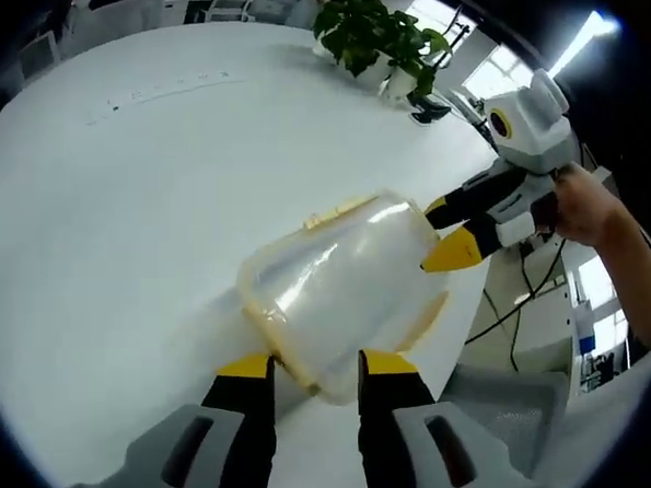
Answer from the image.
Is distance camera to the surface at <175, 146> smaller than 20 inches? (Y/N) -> Y
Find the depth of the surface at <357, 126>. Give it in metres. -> About 0.396 metres
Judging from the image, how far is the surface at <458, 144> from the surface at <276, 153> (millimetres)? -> About 731 millimetres
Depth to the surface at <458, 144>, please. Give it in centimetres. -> About 69.0 centimetres
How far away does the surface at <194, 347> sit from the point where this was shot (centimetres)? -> About 14.6 centimetres
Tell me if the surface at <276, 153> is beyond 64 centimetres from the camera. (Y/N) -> N
